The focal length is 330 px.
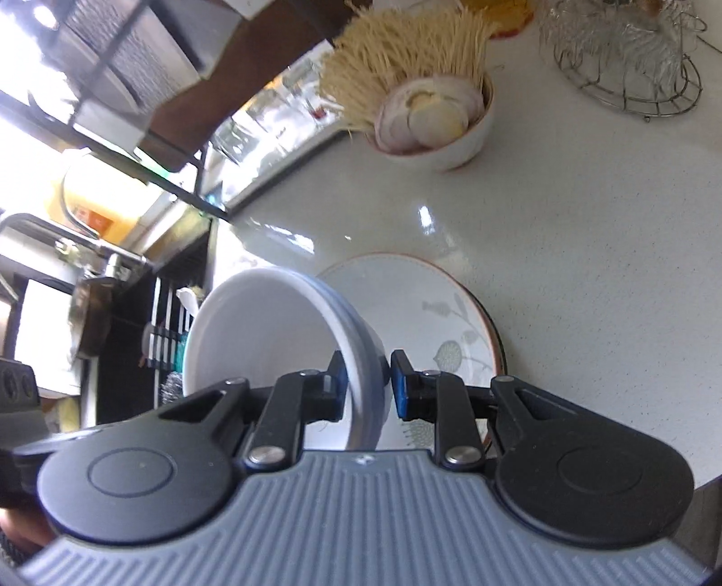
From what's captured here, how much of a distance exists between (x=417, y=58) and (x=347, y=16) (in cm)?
15.8

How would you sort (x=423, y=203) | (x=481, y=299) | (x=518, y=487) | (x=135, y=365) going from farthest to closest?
(x=135, y=365) → (x=423, y=203) → (x=481, y=299) → (x=518, y=487)

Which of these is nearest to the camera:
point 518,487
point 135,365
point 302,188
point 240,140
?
point 518,487

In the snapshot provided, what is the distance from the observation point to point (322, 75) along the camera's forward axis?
260 millimetres

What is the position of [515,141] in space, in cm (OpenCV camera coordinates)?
(13.5, -12.2, 26.2)

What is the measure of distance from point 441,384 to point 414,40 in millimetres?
266

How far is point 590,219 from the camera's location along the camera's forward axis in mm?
208

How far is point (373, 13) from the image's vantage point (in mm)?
231

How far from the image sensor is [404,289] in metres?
0.241

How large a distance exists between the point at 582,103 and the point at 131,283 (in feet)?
3.006

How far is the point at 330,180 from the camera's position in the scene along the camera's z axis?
0.374m

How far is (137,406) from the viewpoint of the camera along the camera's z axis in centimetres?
78.1

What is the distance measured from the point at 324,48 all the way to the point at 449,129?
245 mm

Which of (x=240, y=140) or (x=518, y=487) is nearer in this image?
(x=518, y=487)

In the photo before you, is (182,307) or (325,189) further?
(182,307)

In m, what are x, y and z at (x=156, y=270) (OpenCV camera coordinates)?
(-0.439, -0.014, 0.606)

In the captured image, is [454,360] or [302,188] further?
[302,188]

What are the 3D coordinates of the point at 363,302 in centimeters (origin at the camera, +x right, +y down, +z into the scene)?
(-0.1, 2.0, 26.9)

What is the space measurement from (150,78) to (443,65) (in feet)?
0.972

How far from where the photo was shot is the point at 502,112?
278mm

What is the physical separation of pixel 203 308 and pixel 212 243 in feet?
1.211

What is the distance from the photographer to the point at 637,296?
6.85 inches

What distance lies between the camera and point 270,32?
0.302 metres
